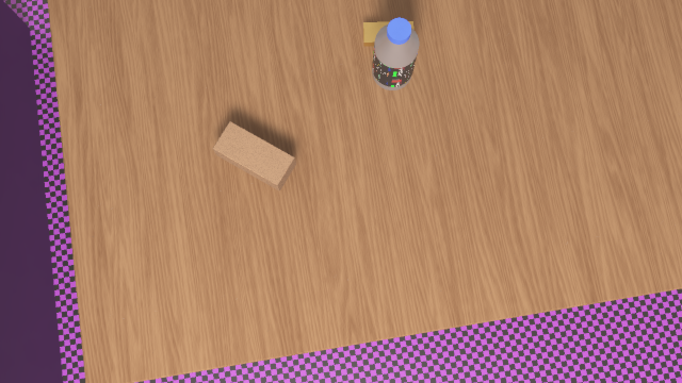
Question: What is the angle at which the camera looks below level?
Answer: ~78°

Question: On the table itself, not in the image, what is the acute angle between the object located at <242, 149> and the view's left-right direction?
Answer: ~30°

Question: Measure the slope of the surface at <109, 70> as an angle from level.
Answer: ~0°

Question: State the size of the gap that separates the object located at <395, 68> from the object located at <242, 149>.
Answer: ~0.162 metres

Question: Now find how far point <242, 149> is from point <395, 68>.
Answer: ~0.230 metres

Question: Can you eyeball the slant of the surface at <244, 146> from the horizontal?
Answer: ~0°

